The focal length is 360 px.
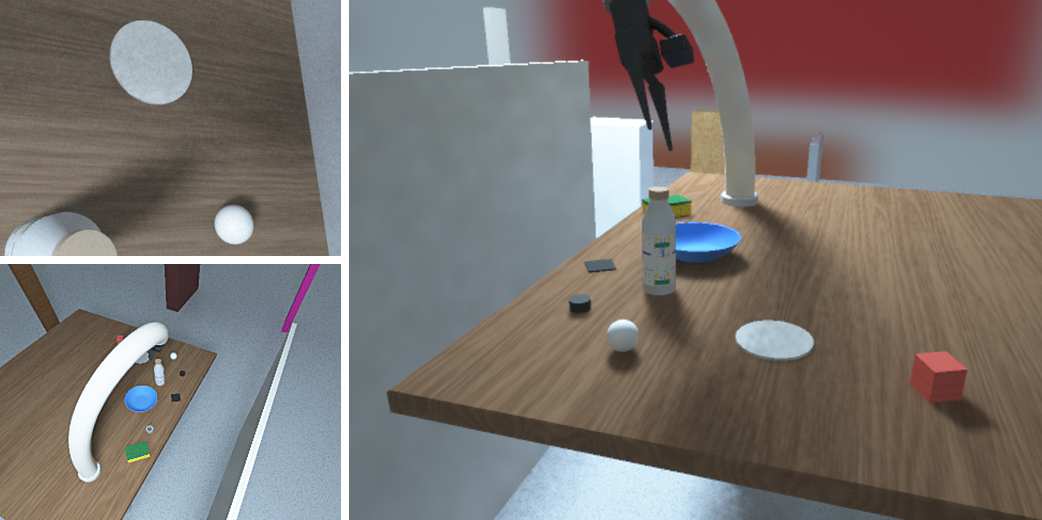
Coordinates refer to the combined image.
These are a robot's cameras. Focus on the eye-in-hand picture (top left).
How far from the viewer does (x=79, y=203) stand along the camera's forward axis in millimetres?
333

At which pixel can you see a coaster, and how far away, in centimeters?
[150,62], 40.6 centimeters

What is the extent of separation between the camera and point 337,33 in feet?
6.510

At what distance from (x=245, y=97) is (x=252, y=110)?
0.058ft

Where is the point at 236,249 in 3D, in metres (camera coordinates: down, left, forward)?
(0.132, -0.071, 0.400)

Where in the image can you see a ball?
(234, 224)

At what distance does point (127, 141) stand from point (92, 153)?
0.039 metres

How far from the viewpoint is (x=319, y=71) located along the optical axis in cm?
183.0

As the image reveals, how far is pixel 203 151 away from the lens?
0.413 metres

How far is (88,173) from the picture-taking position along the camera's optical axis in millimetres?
344

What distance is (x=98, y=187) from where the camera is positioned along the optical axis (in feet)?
1.133

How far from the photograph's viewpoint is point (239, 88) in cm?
46.4

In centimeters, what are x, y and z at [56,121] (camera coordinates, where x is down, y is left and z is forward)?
(-0.6, 10.9, 34.2)

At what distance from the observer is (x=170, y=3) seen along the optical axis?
0.447 meters
